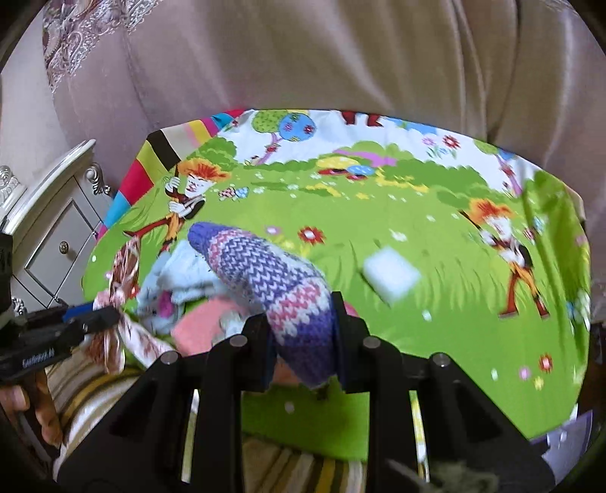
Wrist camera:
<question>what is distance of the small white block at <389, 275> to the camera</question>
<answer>0.246 m</answer>
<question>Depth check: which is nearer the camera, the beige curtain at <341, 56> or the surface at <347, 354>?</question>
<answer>the surface at <347, 354></answer>
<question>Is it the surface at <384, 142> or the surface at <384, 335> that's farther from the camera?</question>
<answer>the surface at <384, 142></answer>
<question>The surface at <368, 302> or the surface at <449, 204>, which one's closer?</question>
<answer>the surface at <368, 302></answer>
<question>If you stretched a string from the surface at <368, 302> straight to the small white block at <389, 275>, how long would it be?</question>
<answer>0.039 m</answer>
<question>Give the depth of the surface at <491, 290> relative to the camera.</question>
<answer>0.236 m</answer>
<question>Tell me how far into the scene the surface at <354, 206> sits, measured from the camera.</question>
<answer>0.372 m</answer>
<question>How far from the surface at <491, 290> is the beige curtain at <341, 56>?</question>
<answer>0.512 m</answer>
